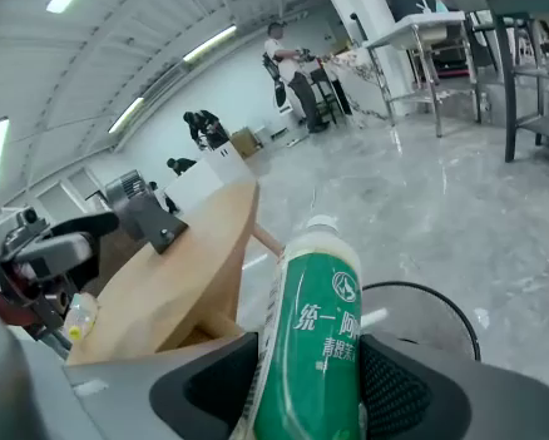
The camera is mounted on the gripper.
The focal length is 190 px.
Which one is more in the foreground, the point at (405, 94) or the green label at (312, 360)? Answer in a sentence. Of the point at (405, 94) and the green label at (312, 360), nearest the camera position is the green label at (312, 360).
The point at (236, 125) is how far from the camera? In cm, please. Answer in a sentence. From where the picture was taken, the point at (236, 125) is about 482.7 centimeters away.
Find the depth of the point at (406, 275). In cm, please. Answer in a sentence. Measured from the camera, the point at (406, 275) is 47.2 centimeters away.
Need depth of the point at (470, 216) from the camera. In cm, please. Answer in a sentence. The depth of the point at (470, 216) is 45.6 centimeters.
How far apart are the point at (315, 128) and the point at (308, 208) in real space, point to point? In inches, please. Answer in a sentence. Measured in 3D, the distance from the point at (315, 128) to the point at (308, 208) is 84.2 inches.
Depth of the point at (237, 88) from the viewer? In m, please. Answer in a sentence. From where the picture was taken, the point at (237, 88) is about 4.338 meters away.
